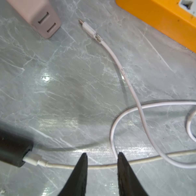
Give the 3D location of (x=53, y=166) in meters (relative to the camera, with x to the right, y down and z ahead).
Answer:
(-0.054, 0.079, 0.141)

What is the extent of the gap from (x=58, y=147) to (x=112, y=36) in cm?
14.9

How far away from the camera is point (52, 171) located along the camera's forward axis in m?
0.151

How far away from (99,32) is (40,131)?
13.7 centimetres

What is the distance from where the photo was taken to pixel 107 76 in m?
0.137

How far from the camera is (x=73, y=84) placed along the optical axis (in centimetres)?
13.8

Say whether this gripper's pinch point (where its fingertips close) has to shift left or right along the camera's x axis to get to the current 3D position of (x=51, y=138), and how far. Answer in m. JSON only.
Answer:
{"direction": "left", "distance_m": 0.065}

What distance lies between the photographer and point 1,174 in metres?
0.153

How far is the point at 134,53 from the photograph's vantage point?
133 mm

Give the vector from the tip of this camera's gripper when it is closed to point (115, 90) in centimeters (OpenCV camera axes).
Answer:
(1.8, -5.8, 4.2)

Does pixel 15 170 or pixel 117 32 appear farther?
pixel 15 170

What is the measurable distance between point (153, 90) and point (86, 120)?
9.3 centimetres

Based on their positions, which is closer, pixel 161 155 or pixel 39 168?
pixel 161 155

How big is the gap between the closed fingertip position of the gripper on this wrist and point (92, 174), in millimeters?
74

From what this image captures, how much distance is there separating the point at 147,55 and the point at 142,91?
0.043 meters

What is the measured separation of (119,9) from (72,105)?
0.123m

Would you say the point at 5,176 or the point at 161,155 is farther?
the point at 5,176

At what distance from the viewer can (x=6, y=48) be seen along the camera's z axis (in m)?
0.134

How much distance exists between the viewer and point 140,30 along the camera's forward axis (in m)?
0.130

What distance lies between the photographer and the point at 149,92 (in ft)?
0.453

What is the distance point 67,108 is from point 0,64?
93 millimetres

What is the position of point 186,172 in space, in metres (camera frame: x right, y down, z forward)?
(0.125, 0.097, 0.149)

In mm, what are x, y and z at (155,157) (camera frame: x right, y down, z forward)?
(79, 76, 148)

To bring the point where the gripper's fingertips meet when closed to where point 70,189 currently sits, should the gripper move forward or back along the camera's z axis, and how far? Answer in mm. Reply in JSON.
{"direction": "back", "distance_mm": 36}

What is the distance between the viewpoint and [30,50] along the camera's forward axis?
13.4 cm
